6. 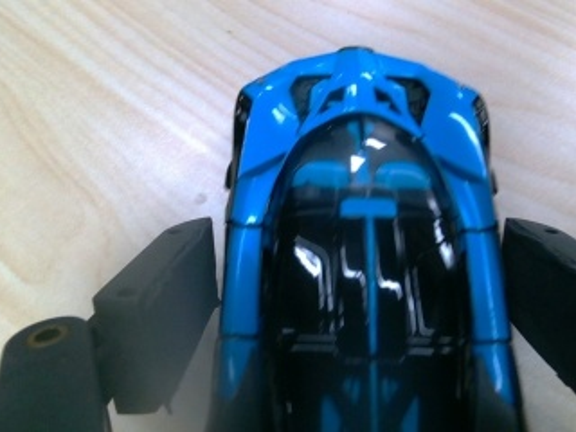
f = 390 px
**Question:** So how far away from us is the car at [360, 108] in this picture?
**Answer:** Somewhere near 7.7 cm.

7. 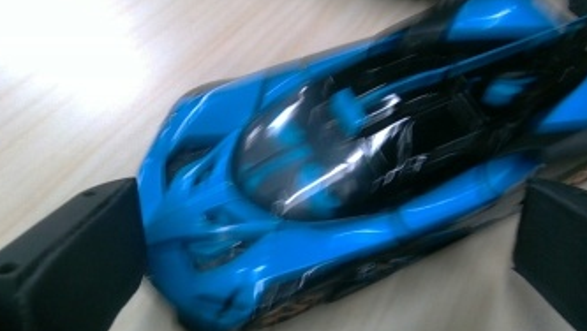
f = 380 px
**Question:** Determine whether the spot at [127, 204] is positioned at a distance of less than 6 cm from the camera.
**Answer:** Nope.

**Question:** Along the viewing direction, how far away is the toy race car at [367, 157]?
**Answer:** Looks like 9.3 cm.

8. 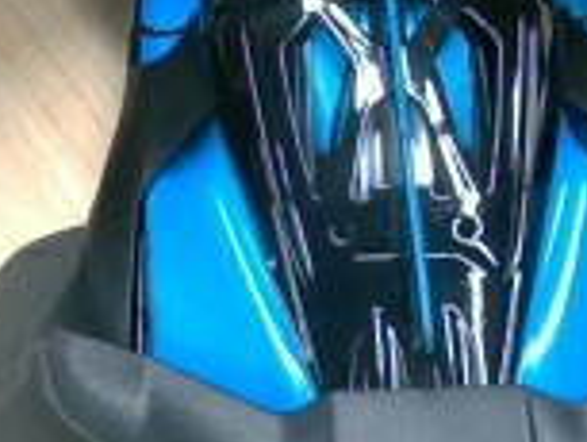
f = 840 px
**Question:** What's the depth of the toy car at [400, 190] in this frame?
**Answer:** Close to 7.4 cm.

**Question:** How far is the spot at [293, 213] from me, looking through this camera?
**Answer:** Approximately 7.4 cm.

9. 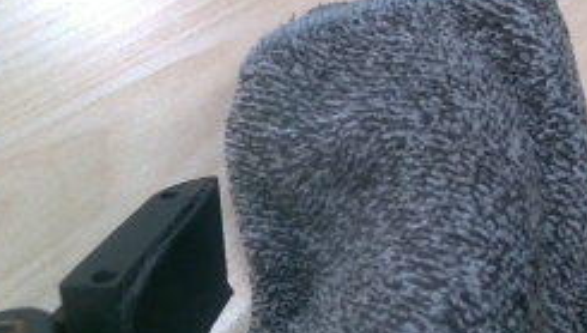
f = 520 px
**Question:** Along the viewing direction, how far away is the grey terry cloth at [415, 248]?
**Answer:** Around 8.9 cm.

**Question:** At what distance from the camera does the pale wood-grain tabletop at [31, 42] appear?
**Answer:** Roughly 17.9 cm.

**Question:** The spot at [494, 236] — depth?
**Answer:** Roughly 8.6 cm.

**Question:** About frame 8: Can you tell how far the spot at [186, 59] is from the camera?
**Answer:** Maybe 8.6 cm.

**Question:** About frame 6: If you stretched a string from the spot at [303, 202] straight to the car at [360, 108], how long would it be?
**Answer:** Estimated: 2.2 cm.

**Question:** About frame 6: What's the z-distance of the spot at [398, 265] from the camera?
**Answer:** Around 7.0 cm.

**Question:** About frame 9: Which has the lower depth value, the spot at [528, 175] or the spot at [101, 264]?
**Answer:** the spot at [101, 264]

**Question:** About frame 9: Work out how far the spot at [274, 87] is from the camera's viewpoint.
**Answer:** 11.9 cm, roughly.

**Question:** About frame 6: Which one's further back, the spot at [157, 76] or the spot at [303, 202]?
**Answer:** It would be the spot at [157, 76].

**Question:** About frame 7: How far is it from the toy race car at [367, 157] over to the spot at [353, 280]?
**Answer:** 3.1 cm or so.

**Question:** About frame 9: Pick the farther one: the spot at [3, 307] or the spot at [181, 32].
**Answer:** The spot at [181, 32] is deeper.

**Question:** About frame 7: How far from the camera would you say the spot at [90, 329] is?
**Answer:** Looks like 6.7 cm.

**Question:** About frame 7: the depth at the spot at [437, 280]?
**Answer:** I'd estimate 10.5 cm.

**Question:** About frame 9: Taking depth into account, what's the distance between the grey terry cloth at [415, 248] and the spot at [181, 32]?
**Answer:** Estimated: 12.5 cm.

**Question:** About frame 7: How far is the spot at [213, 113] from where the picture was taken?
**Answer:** Its depth is about 10.8 cm.

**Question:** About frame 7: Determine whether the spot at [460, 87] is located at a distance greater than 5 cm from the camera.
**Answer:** Yep.

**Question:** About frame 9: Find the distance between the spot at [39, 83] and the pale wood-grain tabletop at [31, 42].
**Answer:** 1.8 cm

